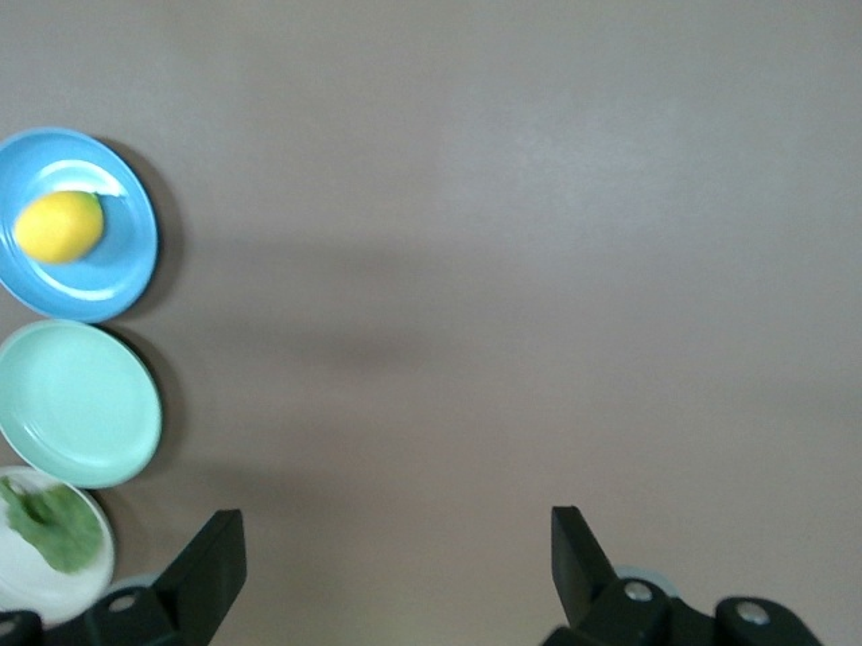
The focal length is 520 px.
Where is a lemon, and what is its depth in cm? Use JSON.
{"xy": [58, 224], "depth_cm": 50.2}
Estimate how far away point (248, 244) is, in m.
0.55
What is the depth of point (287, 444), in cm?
59.2
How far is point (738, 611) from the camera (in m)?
0.10
